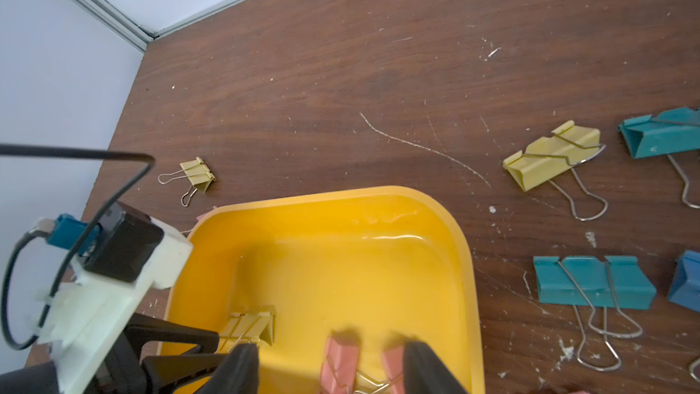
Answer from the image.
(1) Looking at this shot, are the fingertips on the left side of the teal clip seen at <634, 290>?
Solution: yes
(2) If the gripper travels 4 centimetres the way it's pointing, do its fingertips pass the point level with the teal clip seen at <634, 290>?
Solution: no
